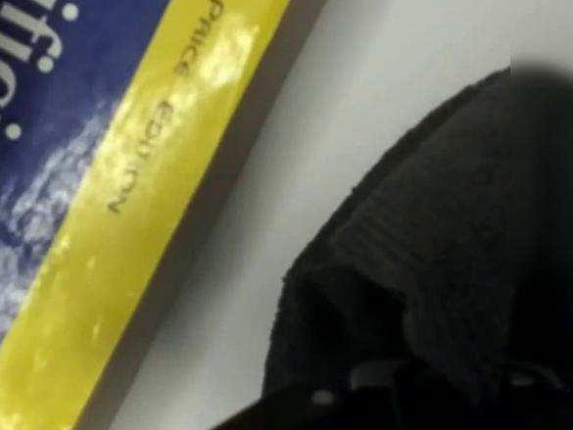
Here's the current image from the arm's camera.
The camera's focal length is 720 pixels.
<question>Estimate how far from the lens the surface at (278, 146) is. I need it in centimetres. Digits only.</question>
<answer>20.7</answer>
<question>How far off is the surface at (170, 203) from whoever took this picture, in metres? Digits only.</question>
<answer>0.164</answer>
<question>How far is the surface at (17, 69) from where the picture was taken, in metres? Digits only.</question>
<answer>0.167</answer>
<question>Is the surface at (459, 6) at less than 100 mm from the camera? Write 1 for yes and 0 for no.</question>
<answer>0</answer>
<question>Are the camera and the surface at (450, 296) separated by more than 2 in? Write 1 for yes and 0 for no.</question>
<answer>1</answer>
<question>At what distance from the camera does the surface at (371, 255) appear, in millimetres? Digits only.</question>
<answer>132</answer>
